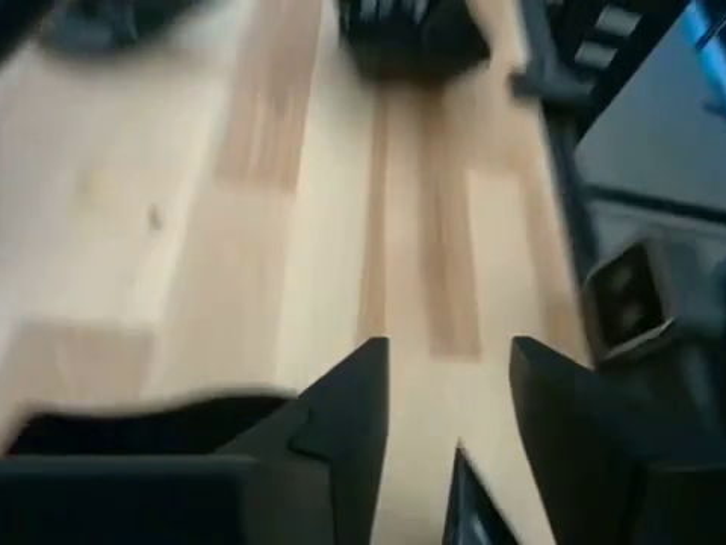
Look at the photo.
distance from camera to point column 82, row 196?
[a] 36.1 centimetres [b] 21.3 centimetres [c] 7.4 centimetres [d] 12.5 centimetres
[b]
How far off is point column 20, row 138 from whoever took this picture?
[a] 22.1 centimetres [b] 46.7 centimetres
[a]
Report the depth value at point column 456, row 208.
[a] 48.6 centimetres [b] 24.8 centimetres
[b]
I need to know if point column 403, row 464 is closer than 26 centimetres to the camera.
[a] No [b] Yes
[b]
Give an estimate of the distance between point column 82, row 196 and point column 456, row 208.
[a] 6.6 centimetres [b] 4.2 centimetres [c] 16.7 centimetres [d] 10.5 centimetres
[c]
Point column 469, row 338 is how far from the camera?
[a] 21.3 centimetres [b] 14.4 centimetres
[a]
